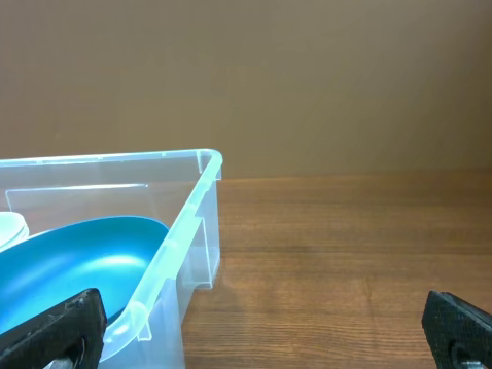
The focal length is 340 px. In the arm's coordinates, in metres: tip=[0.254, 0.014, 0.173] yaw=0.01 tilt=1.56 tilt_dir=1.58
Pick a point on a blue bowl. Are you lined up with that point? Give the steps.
Blue bowl: pixel (44, 278)
Going straight down, the gripper lands: below the picture
Gap right in the picture ~ -0.254 m
Gap up in the picture ~ 0.203 m
Picture right, in the arm's axes = (cos(yaw), sin(yaw)) = (cos(0.01), sin(0.01)) = (1.000, 0.010)
Picture up, in the arm's axes = (-sin(yaw), cos(yaw)) = (-0.010, 1.000)
Move = gap right * picture right + gap up * picture up = -0.254 * (1.000, 0.010) + 0.203 * (-0.010, 1.000) = (-0.256, 0.200) m
Goal = tip + move = (0.254, 0.014) + (-0.256, 0.200) = (-0.002, 0.214) m
Length of the move = sqrt((-0.256)**2 + 0.200**2) = 0.325 m
Lined up (within 0.02 m)? 0.325 >= 0.02, so no
